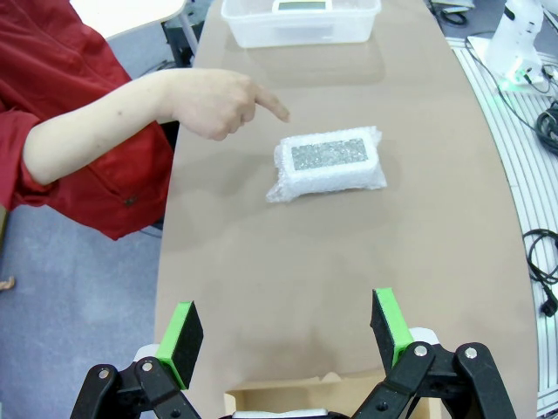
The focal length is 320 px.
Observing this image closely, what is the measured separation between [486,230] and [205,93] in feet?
1.504

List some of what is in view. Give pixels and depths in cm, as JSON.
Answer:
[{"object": "cardboard box", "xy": [288, 384], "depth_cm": 36.6}, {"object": "labelled bubble-wrapped clock", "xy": [330, 162], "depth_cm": 44.7}, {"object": "red sleeve", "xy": [19, 155], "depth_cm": 32.3}]

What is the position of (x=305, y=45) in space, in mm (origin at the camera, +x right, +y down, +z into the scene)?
(51, -368, 623)

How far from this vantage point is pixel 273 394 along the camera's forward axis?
382mm

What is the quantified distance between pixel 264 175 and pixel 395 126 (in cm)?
24.8

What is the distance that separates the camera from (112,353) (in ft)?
4.371

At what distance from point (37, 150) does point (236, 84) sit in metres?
0.285

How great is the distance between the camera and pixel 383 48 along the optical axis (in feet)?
1.976

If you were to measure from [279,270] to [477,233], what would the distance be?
0.319 meters

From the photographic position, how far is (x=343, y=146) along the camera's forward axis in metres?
0.456

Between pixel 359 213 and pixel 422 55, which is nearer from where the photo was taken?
pixel 359 213

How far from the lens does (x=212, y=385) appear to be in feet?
1.306

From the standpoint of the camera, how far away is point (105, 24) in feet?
2.648

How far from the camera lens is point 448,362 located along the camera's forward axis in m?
0.087

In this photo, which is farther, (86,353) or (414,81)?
(86,353)

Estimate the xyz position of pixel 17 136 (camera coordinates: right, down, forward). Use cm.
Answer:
(-37.1, -10.9, 32.1)

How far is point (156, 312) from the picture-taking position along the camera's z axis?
44.8 centimetres

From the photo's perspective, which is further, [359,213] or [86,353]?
[86,353]
